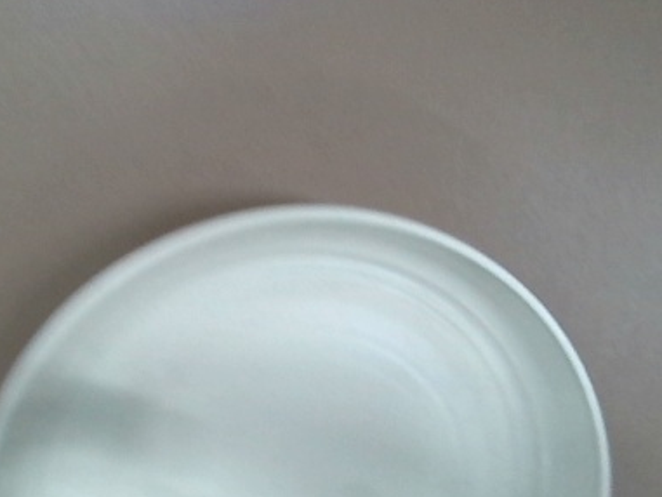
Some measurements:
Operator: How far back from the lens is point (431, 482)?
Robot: About 22.7 cm from the camera.
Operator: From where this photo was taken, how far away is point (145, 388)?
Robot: Maybe 20.3 cm.
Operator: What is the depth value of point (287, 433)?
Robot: 21.6 cm.
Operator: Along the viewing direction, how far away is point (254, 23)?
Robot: Around 20.6 cm.
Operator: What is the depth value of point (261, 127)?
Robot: Approximately 20.9 cm.
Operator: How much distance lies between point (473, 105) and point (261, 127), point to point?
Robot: It's about 6.8 cm.
